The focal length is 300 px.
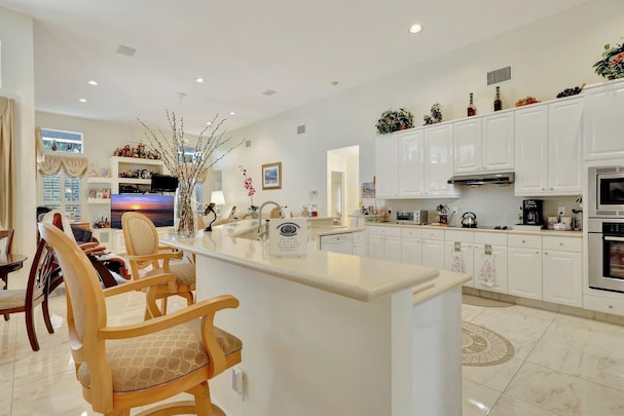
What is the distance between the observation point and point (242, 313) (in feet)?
5.22

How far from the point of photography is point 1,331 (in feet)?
9.48

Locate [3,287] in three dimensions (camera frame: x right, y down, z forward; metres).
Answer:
(-3.13, 0.80, 3.03)

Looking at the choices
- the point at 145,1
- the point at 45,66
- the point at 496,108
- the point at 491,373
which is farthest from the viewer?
the point at 45,66

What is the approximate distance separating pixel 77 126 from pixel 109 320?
270 inches

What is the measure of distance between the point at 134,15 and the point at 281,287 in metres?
3.98

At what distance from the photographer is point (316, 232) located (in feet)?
12.7

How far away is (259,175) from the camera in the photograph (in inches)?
327

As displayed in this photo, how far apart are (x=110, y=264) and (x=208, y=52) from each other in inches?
142

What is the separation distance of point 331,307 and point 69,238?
0.91 metres

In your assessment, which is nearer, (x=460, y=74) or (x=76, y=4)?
(x=76, y=4)

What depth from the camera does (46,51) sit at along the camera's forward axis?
4428 mm

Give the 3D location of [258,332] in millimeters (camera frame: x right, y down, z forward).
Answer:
(-262, 606, 1478)

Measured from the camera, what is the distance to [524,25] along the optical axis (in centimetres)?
398

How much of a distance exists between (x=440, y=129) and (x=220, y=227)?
3391mm

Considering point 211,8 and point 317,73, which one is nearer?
point 211,8

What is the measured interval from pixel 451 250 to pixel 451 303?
3191 millimetres

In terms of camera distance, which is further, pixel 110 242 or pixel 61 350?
pixel 110 242

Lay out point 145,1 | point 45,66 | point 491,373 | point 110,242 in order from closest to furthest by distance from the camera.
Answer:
point 491,373 < point 145,1 < point 45,66 < point 110,242

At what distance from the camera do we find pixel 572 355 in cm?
246

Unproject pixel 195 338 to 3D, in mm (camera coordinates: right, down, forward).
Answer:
(-463, 520, 1203)

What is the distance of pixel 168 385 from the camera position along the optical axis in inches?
40.9

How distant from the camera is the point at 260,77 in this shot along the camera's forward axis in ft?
17.9
